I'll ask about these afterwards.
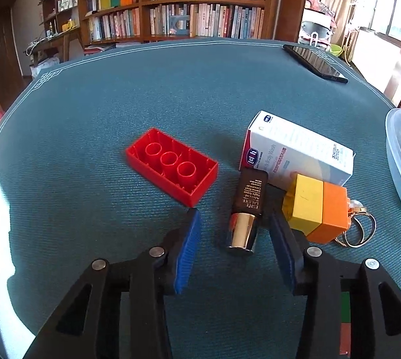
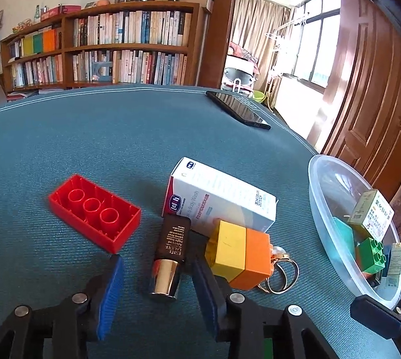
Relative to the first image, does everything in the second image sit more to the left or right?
left
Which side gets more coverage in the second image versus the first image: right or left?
right
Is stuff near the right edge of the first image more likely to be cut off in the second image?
no
